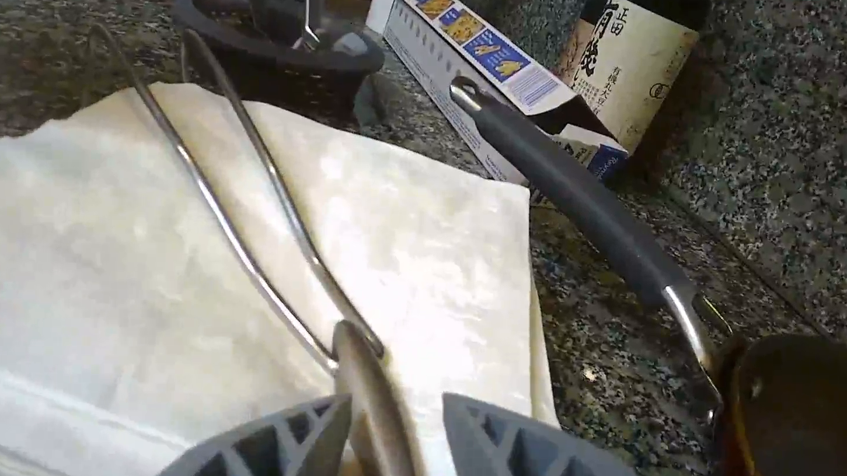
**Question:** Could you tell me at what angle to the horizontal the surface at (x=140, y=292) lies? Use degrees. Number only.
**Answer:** 9

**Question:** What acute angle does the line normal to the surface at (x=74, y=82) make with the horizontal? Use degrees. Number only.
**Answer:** 90

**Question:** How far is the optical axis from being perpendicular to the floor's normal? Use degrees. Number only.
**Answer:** 30

